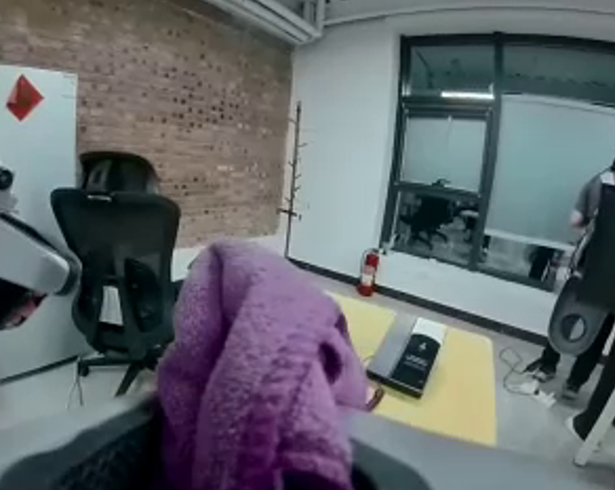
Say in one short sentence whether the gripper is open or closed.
The gripper seems to be closed on a purple cloth.
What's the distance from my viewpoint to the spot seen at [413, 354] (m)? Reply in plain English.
From the viewpoint of this photo, the spot seen at [413, 354] is 0.605 m away.
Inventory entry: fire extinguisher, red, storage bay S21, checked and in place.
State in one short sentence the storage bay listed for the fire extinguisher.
The fire extinguisher is listed under storage bay S21.
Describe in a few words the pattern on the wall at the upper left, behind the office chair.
Brown brickwork with darker speckles
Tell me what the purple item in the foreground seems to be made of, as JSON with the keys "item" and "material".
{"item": "purple item", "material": "fuzzy fabric, like terry cloth"}
